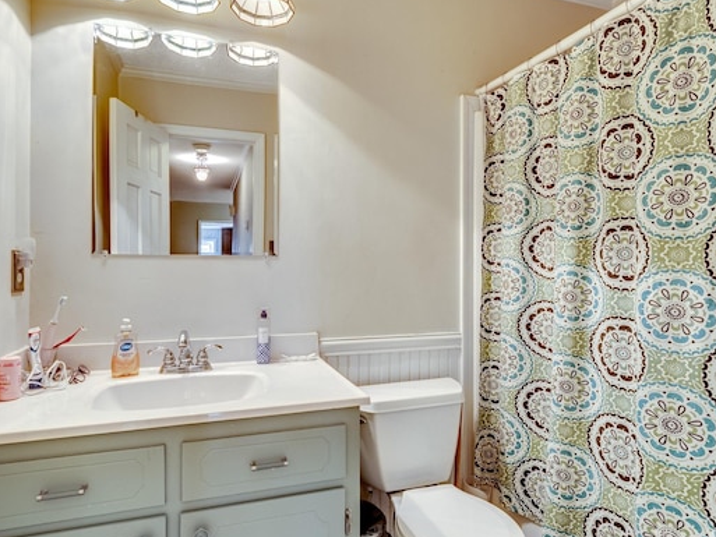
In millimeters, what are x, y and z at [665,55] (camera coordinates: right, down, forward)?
(797, -554, 1147)

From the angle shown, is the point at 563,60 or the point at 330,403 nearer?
the point at 330,403

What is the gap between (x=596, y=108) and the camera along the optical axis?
4.41 feet

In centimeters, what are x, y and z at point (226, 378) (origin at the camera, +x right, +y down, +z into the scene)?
(-43, 36, 140)

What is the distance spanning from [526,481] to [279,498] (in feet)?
3.18

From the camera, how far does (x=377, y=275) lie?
1747mm

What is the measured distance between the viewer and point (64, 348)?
137 cm

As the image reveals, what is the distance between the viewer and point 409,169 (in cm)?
180

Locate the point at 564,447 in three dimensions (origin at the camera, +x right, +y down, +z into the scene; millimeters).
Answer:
(661, 573, 1381)

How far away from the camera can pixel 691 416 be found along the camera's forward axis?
104 cm

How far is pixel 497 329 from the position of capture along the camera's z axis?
5.86 feet

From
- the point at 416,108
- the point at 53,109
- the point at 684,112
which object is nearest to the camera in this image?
the point at 684,112

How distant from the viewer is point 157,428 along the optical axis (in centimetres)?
100

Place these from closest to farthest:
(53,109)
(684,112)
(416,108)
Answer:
(684,112) < (53,109) < (416,108)

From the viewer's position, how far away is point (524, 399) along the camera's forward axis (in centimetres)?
161

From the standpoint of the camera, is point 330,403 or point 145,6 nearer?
point 330,403

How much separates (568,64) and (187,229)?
4.59 feet

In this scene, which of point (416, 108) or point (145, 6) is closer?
point (145, 6)

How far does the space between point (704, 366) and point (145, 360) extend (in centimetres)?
159

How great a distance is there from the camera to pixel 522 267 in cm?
162

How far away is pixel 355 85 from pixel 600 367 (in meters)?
1.33

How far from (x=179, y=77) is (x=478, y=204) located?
1254mm

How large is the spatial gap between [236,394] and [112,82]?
1124 millimetres
